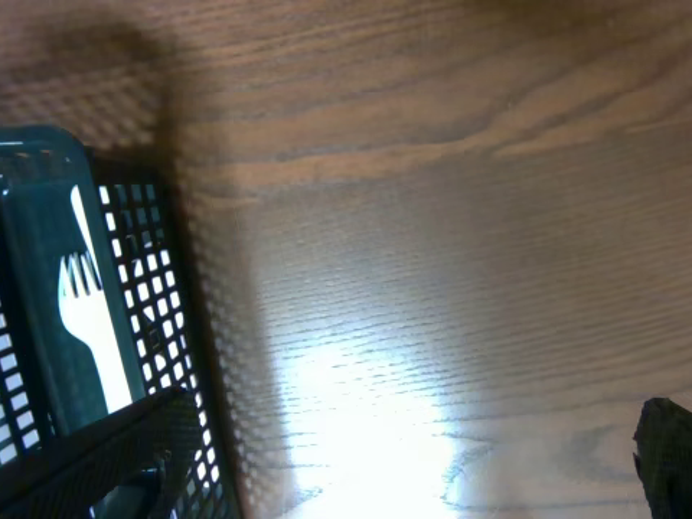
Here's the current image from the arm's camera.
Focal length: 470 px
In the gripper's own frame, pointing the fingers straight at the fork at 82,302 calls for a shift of 19.7 cm left and 6.7 cm down.
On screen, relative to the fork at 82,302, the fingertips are lower.
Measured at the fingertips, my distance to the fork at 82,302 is 26.6 cm.
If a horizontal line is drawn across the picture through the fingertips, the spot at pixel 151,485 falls below it.
